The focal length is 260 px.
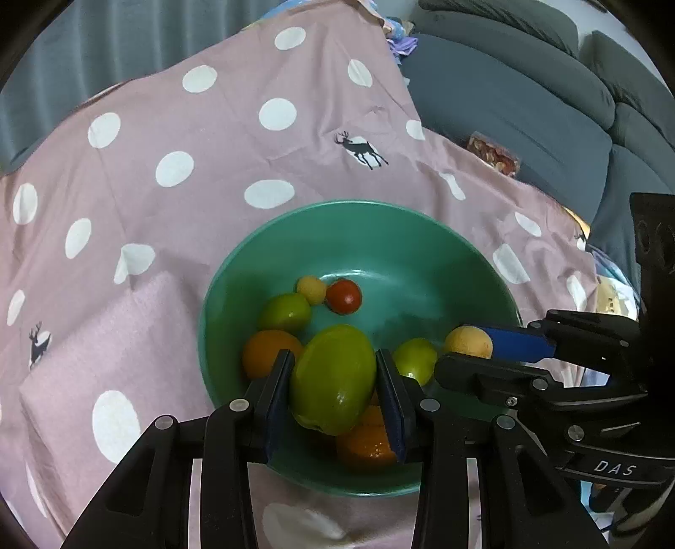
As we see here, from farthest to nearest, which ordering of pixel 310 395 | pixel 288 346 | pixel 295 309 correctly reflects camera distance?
pixel 295 309 → pixel 288 346 → pixel 310 395

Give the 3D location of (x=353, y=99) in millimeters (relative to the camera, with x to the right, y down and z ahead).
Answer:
(34, -357, 397)

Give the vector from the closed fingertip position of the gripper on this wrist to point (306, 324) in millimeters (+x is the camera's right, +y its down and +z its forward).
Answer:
(-24, -4, 82)

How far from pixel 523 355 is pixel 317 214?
17.7 centimetres

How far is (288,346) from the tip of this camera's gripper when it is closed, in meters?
0.054

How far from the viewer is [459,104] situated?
0.440 m

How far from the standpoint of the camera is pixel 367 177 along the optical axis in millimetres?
382

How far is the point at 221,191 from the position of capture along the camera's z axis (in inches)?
12.79

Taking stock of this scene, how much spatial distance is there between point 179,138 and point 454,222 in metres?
0.465

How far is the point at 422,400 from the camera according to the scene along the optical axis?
0.265 ft

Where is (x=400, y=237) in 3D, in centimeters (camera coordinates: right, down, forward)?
(5.7, -4.5, 21.9)

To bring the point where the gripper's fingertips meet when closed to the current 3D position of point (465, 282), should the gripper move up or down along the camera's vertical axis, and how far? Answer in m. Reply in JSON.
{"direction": "up", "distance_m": 0.040}

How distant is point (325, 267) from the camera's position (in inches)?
9.36

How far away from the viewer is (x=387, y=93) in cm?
42.6

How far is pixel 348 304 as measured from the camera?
218 millimetres

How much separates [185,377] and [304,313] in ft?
0.355

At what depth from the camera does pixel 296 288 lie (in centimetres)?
22.8

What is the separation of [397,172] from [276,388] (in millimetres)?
421

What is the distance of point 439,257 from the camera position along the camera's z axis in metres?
0.209

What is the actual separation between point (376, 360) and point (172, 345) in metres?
0.163

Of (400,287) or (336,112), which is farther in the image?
(336,112)

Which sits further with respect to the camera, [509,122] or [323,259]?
[509,122]

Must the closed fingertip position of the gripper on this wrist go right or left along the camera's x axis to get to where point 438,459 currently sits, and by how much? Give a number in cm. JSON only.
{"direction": "right", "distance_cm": 2.8}

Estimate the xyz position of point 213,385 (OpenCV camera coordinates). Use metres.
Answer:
(-0.063, 0.051, 0.118)

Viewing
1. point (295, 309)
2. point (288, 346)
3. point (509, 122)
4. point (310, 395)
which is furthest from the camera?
point (509, 122)

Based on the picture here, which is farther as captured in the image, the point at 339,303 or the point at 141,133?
the point at 141,133

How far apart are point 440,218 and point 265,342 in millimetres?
283
